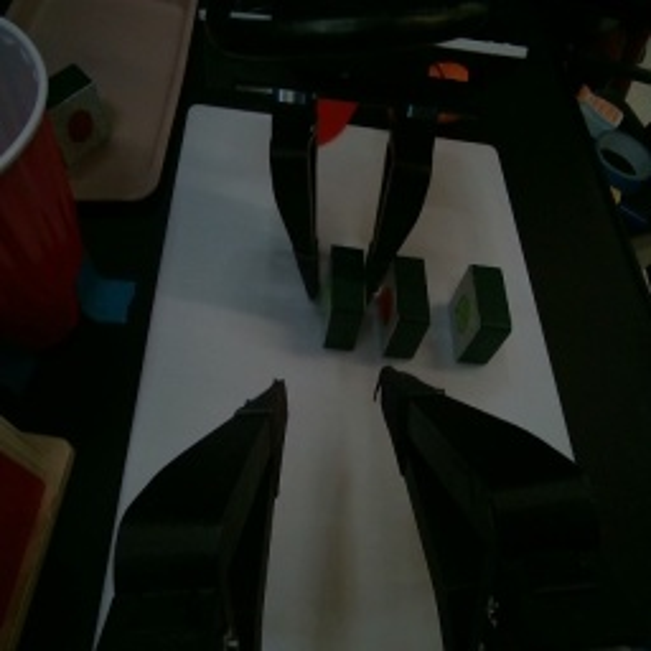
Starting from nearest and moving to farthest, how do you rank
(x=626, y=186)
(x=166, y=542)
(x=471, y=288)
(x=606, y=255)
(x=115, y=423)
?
(x=166, y=542) < (x=115, y=423) < (x=471, y=288) < (x=606, y=255) < (x=626, y=186)

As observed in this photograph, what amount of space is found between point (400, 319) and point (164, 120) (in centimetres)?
21.4

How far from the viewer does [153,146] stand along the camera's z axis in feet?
0.946

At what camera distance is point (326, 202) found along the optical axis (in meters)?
0.288

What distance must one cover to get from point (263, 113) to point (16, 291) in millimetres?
200

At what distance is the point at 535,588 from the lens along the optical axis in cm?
6.7

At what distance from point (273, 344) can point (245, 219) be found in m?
0.076

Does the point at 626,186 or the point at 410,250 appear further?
the point at 626,186

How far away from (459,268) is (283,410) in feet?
0.618

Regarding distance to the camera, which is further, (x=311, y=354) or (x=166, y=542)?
(x=311, y=354)

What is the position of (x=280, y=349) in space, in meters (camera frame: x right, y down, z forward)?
(-0.027, 0.008, 0.240)

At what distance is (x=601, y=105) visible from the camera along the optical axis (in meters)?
0.589

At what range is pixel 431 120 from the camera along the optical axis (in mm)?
180

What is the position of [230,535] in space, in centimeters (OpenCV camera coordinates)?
(-1.9, 2.9, 7.6)

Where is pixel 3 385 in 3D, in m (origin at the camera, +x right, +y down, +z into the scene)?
(-0.175, 0.021, 0.211)

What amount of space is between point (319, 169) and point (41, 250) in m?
0.185

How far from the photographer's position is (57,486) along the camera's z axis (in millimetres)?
191

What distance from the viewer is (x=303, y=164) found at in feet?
0.624

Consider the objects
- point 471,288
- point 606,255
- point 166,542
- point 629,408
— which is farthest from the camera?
point 606,255

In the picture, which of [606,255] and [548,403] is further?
[606,255]

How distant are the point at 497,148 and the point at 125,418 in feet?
1.064

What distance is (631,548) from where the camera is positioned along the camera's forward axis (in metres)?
0.223

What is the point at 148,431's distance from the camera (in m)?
0.212
